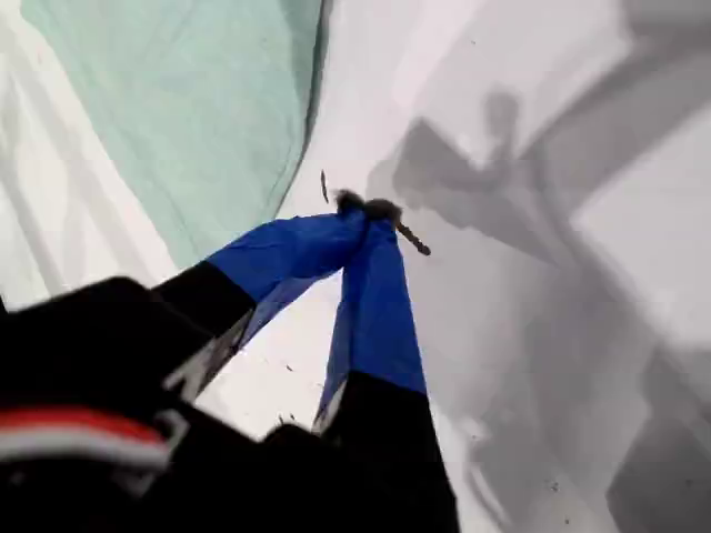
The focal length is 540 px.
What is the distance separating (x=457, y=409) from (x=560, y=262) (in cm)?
6.2

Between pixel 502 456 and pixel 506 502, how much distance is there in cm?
1.6

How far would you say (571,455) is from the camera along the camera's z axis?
0.490 feet

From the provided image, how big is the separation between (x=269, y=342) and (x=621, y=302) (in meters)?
0.15

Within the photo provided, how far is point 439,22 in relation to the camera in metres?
0.14

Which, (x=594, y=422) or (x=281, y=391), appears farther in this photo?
(x=281, y=391)

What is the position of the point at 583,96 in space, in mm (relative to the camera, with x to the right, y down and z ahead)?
(53, -39, 125)

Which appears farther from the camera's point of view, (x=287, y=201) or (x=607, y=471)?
(x=287, y=201)

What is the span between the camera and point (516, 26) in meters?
0.13

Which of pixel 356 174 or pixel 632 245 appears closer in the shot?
pixel 632 245

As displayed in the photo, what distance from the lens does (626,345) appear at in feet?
0.43

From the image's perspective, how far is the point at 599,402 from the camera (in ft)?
0.46

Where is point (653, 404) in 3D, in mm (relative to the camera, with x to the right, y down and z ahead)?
(72, 33, 131)

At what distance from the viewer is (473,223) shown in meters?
0.15

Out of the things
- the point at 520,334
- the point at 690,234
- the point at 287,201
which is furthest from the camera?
the point at 287,201

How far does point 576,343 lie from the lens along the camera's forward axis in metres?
0.14

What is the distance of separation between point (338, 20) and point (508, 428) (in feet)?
0.44

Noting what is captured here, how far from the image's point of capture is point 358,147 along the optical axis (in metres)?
0.18

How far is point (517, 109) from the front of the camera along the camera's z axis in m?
0.14

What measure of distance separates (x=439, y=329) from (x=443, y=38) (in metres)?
0.08

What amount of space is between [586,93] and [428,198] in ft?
0.17

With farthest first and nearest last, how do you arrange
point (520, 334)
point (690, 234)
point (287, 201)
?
point (287, 201) → point (520, 334) → point (690, 234)

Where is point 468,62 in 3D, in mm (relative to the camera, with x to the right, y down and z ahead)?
(30, -53, 142)
